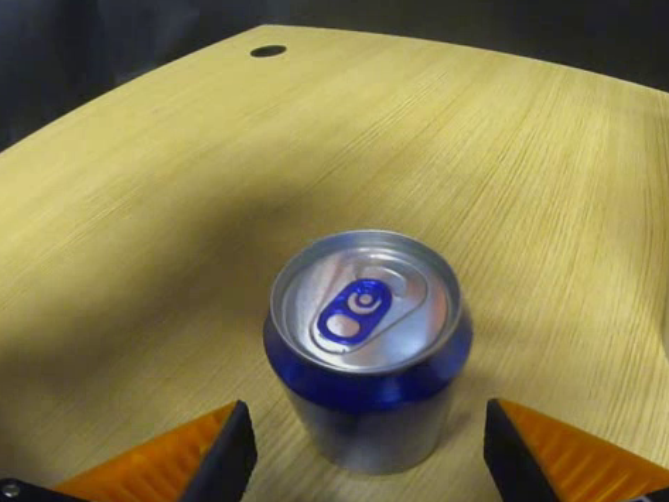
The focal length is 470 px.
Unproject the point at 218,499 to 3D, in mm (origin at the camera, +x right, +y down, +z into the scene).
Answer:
(-34, 81, 108)

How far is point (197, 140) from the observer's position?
1.283 ft

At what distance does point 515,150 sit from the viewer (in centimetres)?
33.5

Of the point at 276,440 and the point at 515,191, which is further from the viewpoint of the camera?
the point at 515,191

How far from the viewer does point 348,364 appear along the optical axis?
105 mm

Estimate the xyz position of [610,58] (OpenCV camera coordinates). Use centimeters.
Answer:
(33.4, -26.0, 42.8)

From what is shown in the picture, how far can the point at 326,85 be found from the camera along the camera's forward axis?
1.486 feet

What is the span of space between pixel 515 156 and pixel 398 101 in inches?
5.56

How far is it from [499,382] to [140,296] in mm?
210

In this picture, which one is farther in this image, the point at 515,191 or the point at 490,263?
the point at 515,191

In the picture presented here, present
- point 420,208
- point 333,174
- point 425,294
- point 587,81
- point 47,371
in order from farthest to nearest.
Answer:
point 587,81
point 333,174
point 420,208
point 47,371
point 425,294

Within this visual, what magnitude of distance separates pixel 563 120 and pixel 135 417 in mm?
425

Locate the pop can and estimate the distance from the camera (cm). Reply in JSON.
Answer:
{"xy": [369, 351], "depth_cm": 10.7}

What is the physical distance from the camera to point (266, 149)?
1.203 ft

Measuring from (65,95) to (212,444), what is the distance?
0.846 metres

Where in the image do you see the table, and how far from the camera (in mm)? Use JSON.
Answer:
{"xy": [133, 235], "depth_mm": 301}

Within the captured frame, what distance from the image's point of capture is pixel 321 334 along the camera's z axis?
111 millimetres

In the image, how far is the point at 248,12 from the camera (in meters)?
0.634

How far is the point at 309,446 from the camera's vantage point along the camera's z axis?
0.186m
